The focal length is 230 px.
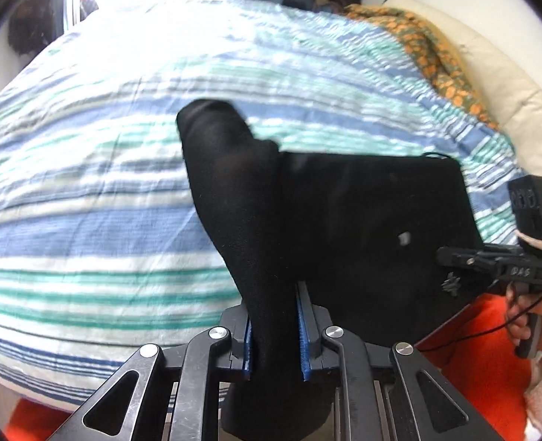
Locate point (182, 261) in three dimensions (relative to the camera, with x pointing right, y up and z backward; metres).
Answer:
(-0.080, -0.036, -0.196)

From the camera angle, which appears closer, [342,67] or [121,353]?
[121,353]

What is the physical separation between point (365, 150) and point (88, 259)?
0.452 meters

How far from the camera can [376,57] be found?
0.719m

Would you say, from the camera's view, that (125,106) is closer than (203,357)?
No

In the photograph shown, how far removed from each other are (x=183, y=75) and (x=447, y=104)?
84.2cm

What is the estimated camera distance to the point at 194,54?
0.444m

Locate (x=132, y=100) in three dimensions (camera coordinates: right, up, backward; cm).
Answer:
(-24.8, 21.6, -31.6)

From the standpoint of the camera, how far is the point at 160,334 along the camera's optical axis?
6.30 inches

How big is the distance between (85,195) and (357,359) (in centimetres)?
28.7

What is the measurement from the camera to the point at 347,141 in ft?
1.278

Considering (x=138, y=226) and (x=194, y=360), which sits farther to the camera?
(x=138, y=226)

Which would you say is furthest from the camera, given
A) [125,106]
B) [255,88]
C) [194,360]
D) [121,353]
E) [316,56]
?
[316,56]

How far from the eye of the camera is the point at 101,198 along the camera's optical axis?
8.02 inches

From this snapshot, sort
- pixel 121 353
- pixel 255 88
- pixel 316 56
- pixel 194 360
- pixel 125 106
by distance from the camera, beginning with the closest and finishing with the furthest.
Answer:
pixel 194 360 → pixel 121 353 → pixel 125 106 → pixel 255 88 → pixel 316 56

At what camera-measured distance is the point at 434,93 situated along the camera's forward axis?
0.623m

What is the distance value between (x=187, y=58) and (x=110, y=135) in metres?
0.322

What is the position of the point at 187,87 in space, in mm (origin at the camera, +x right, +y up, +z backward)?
(-159, 253, -364)

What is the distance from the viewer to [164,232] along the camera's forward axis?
20.5cm

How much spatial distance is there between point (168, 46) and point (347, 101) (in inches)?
19.95

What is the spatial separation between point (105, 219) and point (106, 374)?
0.153 m

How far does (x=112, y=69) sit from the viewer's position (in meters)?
0.360

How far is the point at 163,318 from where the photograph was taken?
0.549ft
